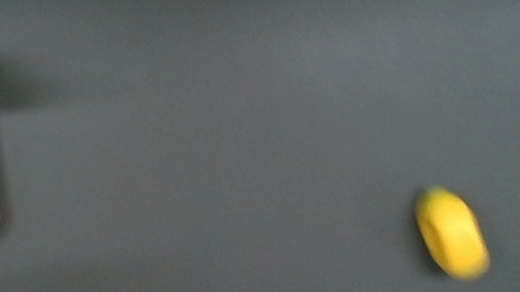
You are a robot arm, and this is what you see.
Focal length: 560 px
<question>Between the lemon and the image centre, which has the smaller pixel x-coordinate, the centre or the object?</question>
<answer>the centre</answer>
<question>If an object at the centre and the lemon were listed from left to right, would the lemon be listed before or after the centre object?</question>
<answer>after</answer>
